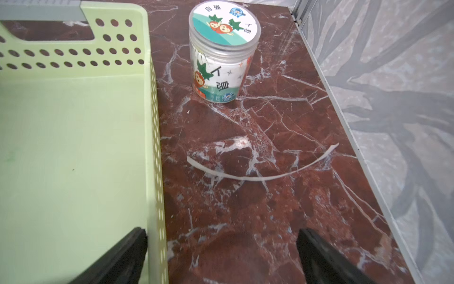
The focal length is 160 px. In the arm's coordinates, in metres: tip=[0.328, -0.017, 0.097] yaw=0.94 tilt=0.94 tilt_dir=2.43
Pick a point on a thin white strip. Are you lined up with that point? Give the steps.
Thin white strip: pixel (260, 179)
Going straight down, the gripper lands at: (213, 232)
Offset right in the picture ~ 0.059 m
Offset up in the picture ~ 0.057 m
Picture right, in the arm's axes = (cos(yaw), sin(yaw)) = (cos(0.94), sin(0.94)) = (0.590, 0.808)
Picture up, in the arm's axes = (-sin(yaw), cos(yaw)) = (-0.808, 0.590)
Move = offset right * picture right + offset up * picture up = 0.059 * (0.590, 0.808) + 0.057 * (-0.808, 0.590) = (-0.011, 0.081) m
Target = tip + move = (0.328, -0.017) + (-0.011, 0.081) = (0.317, 0.064) m
Distance to move = sqrt((-0.011)**2 + 0.081**2) = 0.082 m
Lined up (within 0.02 m)? 0.082 >= 0.02, so no
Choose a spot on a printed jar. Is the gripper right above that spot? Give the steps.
Printed jar: pixel (222, 56)
Going straight down, the gripper lands at: (213, 232)
Offset right in the picture ~ -0.001 m
Offset up in the picture ~ 0.159 m
Picture right, in the arm's axes = (cos(yaw), sin(yaw)) = (cos(0.94), sin(0.94)) = (0.590, 0.808)
Picture up, in the arm's axes = (-sin(yaw), cos(yaw)) = (-0.808, 0.590)
Move = offset right * picture right + offset up * picture up = -0.001 * (0.590, 0.808) + 0.159 * (-0.808, 0.590) = (-0.129, 0.093) m
Target = tip + move = (0.328, -0.017) + (-0.129, 0.093) = (0.199, 0.076) m
Distance to move = sqrt((-0.129)**2 + 0.093**2) = 0.159 m
Lined up (within 0.02 m)? 0.159 >= 0.02, so no
